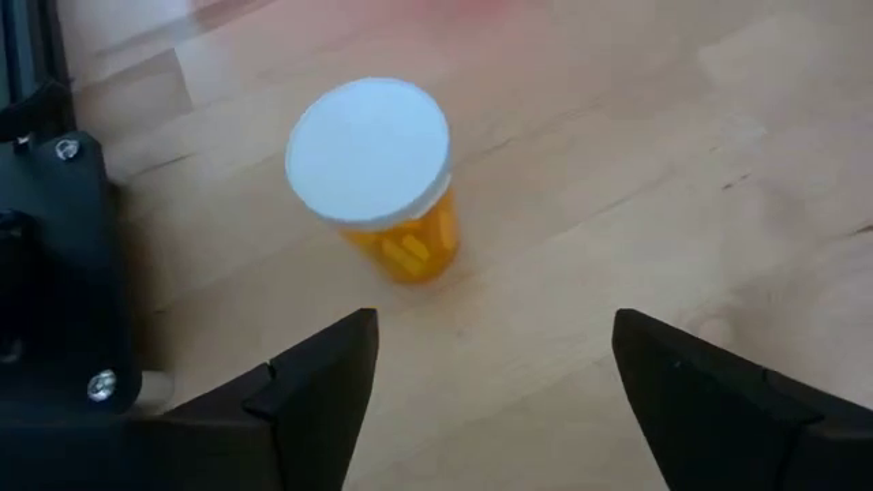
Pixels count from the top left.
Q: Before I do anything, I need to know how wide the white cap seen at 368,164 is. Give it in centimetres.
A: 4.3 centimetres
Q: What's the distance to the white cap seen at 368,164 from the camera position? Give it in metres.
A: 0.113 metres
